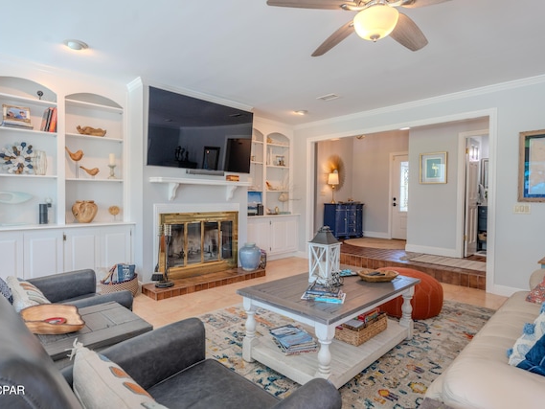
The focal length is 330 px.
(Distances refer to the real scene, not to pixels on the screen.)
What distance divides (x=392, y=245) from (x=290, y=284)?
16.1 ft

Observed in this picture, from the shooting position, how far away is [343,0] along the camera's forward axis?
1.87 metres

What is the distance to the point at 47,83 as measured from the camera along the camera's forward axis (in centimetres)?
352

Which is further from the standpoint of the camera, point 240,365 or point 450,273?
point 450,273

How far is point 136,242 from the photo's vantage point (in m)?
4.01

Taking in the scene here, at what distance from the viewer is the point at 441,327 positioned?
296 cm

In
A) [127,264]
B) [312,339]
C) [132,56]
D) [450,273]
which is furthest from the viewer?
[450,273]

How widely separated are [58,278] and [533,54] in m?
4.52

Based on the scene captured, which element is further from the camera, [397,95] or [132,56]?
[397,95]

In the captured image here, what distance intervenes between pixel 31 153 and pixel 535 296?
4.88 metres

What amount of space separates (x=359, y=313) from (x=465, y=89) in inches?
139

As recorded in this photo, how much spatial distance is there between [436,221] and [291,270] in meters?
2.66

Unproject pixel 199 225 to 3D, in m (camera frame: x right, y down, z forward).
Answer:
(-1.01, 0.29, 4.49)

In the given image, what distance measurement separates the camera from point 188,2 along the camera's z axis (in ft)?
7.57

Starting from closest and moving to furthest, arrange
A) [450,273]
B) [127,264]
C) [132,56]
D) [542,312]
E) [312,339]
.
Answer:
[542,312], [312,339], [132,56], [127,264], [450,273]

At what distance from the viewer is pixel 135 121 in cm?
397

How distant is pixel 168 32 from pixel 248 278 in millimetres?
3165

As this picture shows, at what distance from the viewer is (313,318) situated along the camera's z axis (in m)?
1.85

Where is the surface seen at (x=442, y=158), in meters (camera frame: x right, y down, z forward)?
(2.86, -0.77, 5.56)

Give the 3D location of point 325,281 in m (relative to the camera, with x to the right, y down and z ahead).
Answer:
(0.38, 0.55, 2.35)

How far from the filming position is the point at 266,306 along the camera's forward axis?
211 centimetres

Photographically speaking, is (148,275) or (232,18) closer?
(232,18)

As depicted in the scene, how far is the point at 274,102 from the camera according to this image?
4.71m
